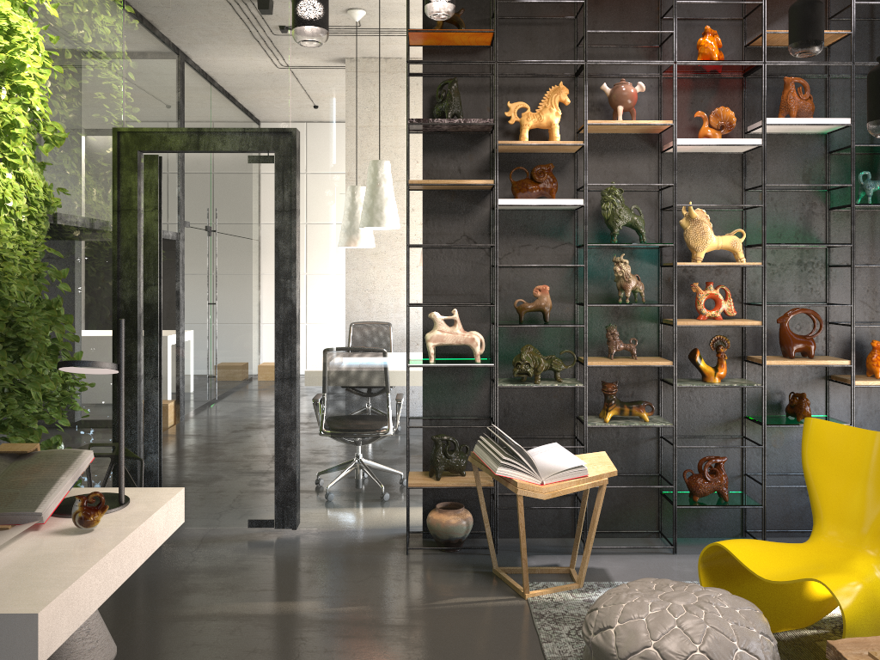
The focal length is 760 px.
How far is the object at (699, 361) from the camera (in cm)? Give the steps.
Edge pixels: (716, 335), (716, 382)
Physical size ≈ 27.2 cm
Size in pixels = 382 − 335 = 47 px
Depth = focal length × physical size / size in pixels = 760 × 27.2 / 47 = 439.8 cm
